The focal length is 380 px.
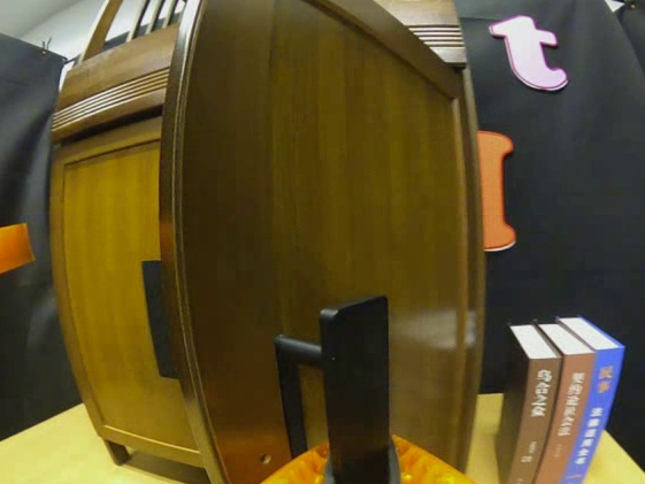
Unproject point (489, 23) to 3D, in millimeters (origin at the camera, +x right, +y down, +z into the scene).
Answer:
(414, -661, 729)

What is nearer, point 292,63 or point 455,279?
point 292,63

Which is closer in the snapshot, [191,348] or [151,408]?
[191,348]

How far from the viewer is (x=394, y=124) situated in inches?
8.86

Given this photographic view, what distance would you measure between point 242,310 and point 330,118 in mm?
110

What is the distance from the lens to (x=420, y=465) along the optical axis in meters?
0.10

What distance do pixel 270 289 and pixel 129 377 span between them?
42.2cm

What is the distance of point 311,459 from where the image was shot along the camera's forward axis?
11.1 centimetres

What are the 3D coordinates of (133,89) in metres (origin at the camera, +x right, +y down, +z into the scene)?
(-0.242, -0.225, 0.389)

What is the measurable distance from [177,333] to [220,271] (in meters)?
0.03

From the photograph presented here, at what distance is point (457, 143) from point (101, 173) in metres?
0.43

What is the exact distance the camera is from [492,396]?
2.325ft

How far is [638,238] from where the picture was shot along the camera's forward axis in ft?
2.08

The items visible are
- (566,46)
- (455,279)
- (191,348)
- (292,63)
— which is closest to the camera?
(191,348)

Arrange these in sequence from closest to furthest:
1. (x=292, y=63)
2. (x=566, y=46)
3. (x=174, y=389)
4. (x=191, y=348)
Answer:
(x=191, y=348)
(x=292, y=63)
(x=174, y=389)
(x=566, y=46)

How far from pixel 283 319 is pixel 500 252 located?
0.71 metres

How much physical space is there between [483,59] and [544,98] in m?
0.18

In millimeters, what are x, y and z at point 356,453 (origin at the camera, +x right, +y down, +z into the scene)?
(10, 80, 104)

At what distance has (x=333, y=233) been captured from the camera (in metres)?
0.17

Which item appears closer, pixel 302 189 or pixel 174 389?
pixel 302 189

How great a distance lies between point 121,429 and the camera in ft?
1.49

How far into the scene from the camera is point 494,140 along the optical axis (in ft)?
2.39

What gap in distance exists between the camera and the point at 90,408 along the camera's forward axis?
45.8 cm
